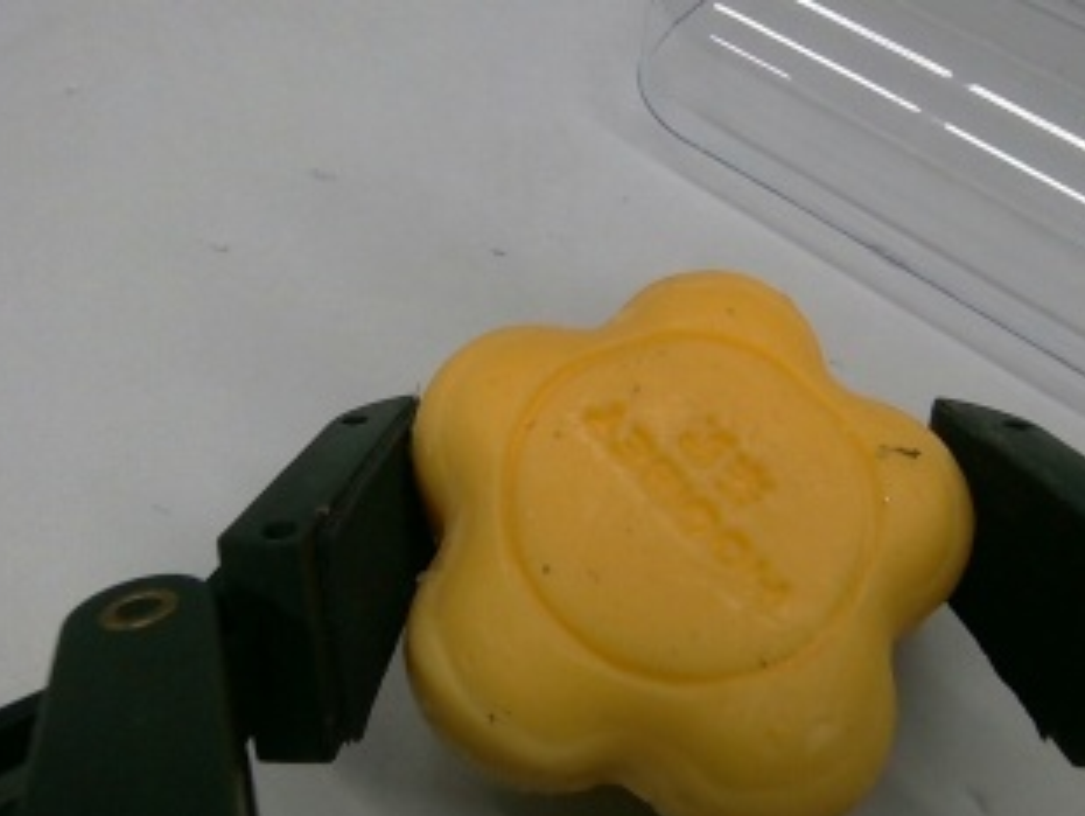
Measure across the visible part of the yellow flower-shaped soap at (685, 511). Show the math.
Real span ≈ 5.3 cm
Edge pixels: (614, 781), (748, 277)
Span in the image = √((748 - 614)² + (781 - 277)²) = 522 px
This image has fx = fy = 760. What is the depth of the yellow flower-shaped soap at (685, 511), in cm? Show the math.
Distance = focal length × real span / span in the image = 760 × 5.3 / 522 = 7.7 cm
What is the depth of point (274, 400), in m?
0.117
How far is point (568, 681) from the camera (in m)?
0.072
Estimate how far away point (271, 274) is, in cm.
12.7
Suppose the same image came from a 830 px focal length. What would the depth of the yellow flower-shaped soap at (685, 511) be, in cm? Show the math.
Distance = focal length × real span / span in the image = 830 × 5.3 / 522 = 8.4 cm
